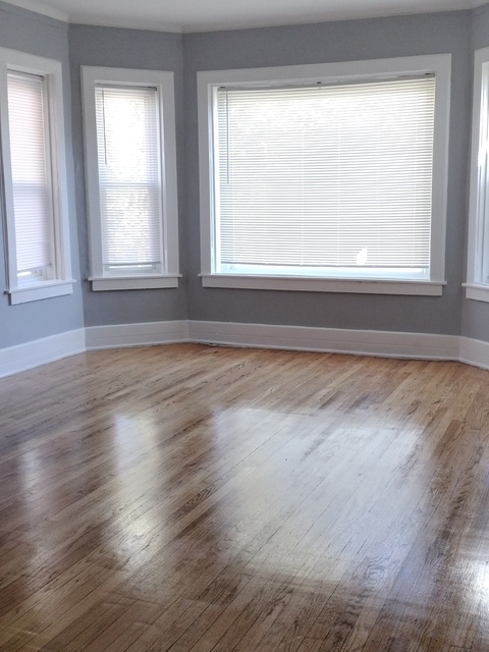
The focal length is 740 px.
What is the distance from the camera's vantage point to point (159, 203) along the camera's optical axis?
6.55 metres

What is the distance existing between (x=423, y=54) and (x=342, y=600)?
4580 millimetres

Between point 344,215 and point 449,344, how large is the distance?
1.38 meters

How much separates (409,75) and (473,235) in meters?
1.37

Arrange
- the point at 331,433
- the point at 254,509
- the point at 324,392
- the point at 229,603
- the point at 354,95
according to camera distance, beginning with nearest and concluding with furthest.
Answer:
the point at 229,603 → the point at 254,509 → the point at 331,433 → the point at 324,392 → the point at 354,95

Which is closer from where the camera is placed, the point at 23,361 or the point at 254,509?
the point at 254,509

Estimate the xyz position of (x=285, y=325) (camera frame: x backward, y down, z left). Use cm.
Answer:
(-648, -1, -37)

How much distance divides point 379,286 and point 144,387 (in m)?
2.16

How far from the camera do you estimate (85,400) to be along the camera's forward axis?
4.88 meters

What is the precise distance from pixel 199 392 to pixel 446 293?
223 cm

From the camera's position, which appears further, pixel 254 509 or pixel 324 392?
pixel 324 392

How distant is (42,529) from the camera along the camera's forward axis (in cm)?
297

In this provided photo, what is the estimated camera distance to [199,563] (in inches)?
104

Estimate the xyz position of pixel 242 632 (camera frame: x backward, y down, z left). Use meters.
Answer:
(-2.20, 0.91, 0.00)

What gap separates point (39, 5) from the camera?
564cm

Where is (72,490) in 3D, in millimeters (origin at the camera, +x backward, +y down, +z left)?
(-3357, 741, 772)

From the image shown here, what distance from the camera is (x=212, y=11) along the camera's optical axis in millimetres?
5810

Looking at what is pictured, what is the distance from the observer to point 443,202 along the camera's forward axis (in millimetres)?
5742

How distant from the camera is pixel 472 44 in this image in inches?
216

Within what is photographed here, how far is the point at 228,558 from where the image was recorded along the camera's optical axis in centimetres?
267

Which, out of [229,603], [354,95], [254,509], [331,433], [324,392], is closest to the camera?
[229,603]

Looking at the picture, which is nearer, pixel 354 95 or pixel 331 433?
pixel 331 433

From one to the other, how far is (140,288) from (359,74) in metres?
2.60
